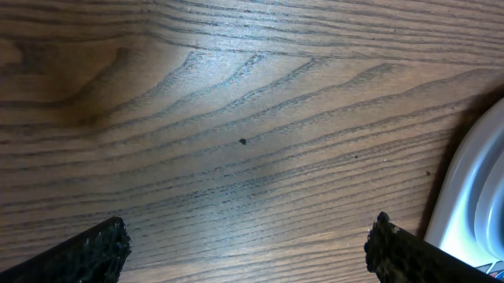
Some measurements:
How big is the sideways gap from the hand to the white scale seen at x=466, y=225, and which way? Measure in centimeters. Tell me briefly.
For the white scale: 16.9 cm right.
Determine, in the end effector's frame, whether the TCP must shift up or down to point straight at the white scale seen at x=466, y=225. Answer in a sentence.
Move the gripper down.
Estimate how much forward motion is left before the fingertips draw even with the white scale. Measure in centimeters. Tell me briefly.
Estimated 8.1 cm.
